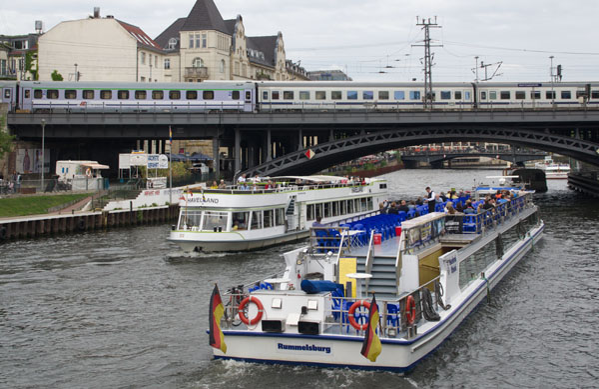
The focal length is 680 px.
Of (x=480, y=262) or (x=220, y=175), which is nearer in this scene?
(x=480, y=262)

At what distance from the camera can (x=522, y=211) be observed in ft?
135

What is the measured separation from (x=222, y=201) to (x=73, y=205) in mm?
22222

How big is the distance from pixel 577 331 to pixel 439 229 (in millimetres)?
5891

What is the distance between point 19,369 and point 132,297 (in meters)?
8.58

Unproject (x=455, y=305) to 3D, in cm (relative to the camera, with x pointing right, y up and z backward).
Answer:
(490, -348, -2122)

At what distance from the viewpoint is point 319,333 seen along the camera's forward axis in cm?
1717

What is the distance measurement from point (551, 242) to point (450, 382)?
92.1 ft

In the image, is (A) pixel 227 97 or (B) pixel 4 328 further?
(A) pixel 227 97

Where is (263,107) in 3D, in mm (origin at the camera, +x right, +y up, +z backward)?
(-3682, 8777, -68375)

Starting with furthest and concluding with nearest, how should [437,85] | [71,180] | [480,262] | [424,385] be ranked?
[437,85] → [71,180] → [480,262] → [424,385]

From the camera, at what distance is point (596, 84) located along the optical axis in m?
69.4

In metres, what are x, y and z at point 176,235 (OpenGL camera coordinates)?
(-6.57, -2.18, -36.03)

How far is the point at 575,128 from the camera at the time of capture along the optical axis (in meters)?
70.6

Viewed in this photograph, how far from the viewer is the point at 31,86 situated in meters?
68.1

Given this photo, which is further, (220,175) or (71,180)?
(220,175)

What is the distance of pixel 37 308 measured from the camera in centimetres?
2536

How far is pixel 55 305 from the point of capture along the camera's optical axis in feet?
84.9

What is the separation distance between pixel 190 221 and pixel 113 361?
17.8 metres

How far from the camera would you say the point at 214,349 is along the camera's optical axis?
18141mm

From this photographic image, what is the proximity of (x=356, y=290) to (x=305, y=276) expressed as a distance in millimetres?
2793

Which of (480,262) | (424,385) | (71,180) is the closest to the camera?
(424,385)

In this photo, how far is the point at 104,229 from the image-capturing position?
166 ft
